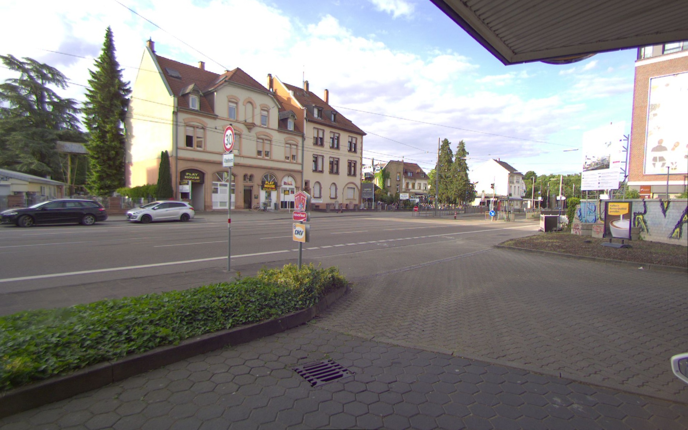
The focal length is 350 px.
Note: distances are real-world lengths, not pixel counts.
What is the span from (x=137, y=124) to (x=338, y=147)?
24.3 m

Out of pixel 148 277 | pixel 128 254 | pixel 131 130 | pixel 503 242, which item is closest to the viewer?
pixel 148 277

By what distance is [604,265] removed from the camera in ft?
29.3

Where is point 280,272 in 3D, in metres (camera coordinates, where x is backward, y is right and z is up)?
(-6.08, -1.13, -0.91)

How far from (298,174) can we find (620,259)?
38.1m

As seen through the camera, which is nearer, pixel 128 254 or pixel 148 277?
pixel 148 277

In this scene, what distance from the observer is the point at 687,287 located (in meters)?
6.49

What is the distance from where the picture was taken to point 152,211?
2417 centimetres

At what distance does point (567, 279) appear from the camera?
7.53 meters

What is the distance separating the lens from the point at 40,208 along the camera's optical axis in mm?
19511

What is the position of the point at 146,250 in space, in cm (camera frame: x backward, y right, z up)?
(-1097, -624, -99)

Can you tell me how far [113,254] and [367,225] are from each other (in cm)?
1455

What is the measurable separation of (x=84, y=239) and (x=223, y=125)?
8.46 m

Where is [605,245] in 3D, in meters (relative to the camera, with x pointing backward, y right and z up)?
(-11.68, 8.56, -0.88)

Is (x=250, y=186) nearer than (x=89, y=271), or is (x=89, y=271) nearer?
(x=89, y=271)

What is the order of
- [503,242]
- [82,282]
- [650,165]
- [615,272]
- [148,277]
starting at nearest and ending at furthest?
1. [82,282]
2. [148,277]
3. [615,272]
4. [503,242]
5. [650,165]

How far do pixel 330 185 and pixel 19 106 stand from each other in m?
55.8

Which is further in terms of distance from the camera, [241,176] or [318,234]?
[241,176]

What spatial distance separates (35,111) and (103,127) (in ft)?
118

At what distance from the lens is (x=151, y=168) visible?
3518cm

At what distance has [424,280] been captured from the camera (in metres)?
7.81

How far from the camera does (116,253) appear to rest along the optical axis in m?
10.3

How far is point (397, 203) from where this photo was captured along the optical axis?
62858 mm
